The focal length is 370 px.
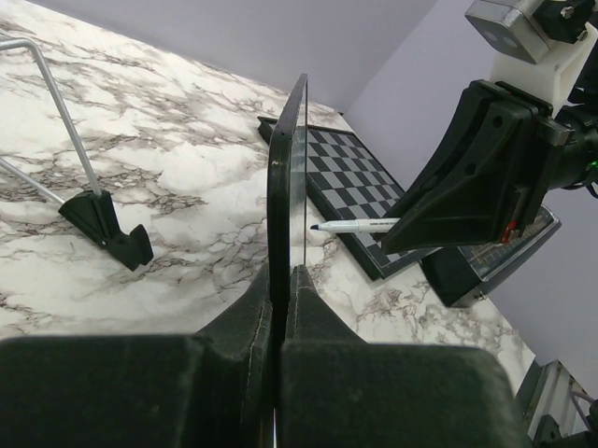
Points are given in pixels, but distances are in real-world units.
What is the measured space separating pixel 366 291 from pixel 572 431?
0.428m

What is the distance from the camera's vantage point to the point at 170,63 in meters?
0.563

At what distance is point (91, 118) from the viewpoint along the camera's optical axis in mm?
379

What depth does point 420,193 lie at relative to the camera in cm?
26.1

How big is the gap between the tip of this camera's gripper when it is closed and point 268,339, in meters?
0.069

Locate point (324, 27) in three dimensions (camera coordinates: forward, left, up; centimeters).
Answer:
(72.7, -4.6, 40.2)

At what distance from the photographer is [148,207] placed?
13.69 inches

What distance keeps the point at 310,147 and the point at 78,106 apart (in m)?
0.348

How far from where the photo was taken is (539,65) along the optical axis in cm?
21.2

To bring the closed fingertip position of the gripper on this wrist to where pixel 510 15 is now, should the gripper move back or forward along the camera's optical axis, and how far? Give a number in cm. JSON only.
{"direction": "forward", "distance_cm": 4.2}

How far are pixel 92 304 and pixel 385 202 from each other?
1.708ft

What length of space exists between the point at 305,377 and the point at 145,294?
28.7 cm

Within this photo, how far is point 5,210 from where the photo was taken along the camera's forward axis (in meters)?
0.263

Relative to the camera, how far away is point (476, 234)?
264mm

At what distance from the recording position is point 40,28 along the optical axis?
0.425 meters

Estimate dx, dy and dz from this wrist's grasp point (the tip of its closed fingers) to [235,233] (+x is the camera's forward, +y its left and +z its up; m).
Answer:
(0.249, 0.065, 0.013)

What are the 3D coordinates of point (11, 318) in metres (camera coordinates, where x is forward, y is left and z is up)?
(0.223, 0.179, -0.056)

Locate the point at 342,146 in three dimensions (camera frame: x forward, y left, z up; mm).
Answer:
(724, -81, 163)

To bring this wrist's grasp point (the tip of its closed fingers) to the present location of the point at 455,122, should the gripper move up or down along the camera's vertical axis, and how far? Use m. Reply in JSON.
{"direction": "up", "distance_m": 0.091}

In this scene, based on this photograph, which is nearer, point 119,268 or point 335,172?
point 119,268

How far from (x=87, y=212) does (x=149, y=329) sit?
101mm

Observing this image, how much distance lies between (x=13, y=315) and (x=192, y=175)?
0.233m

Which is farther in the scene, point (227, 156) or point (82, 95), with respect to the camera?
point (227, 156)

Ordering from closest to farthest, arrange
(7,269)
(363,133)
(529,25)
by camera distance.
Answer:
1. (529,25)
2. (7,269)
3. (363,133)

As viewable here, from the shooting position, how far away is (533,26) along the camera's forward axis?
194 mm

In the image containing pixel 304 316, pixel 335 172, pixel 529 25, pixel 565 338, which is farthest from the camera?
pixel 565 338

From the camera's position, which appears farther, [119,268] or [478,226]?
[119,268]
